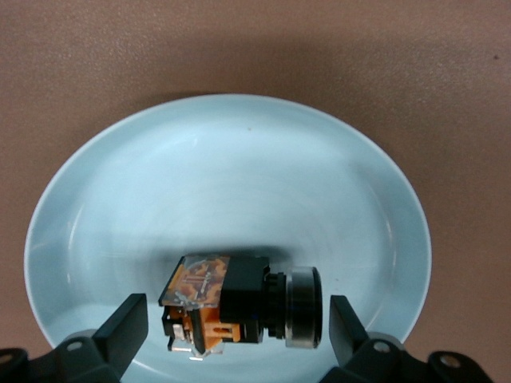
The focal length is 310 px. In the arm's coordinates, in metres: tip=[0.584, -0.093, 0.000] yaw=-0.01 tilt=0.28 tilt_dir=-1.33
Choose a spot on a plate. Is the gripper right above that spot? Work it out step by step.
Plate: pixel (217, 171)
Going straight down, the gripper lands at: (238, 302)
Offset right in the image ~ -0.007 m
Offset up in the image ~ 0.078 m
Image right, in the arm's axes = (cos(yaw), sin(yaw)) = (cos(-0.01), sin(-0.01)) = (1.000, -0.010)
Image up, in the arm's axes = (-sin(yaw), cos(yaw)) = (0.010, 1.000)
Move = offset right * image right + offset up * image up = -0.007 * (1.000, -0.010) + 0.078 * (0.010, 1.000) = (-0.006, 0.078) m
Goal = tip + move = (0.584, -0.093) + (-0.006, 0.078) = (0.578, -0.015) m
Length of the move = sqrt((-0.006)**2 + 0.078**2) = 0.078 m
Lined up (within 0.02 m)? 0.078 >= 0.02, so no
